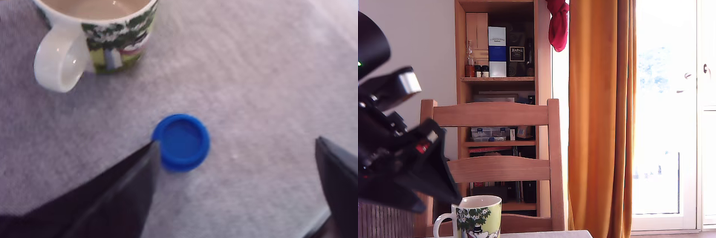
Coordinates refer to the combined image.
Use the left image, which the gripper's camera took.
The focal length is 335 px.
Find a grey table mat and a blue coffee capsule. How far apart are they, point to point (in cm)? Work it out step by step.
Grey table mat: at (265, 65), depth: about 29.5 cm
Blue coffee capsule: at (179, 142), depth: about 20.7 cm
Difference across the image: about 8.0 cm
Depth difference = 29.5 - 20.7 = 8.8 cm
Straight-line distance = sqrt(difference across the image^2 + depth difference^2) = sqrt(8.0^2 + 8.8^2) = 11.9 cm
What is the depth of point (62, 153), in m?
0.221
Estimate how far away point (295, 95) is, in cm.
29.0
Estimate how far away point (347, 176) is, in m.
0.101
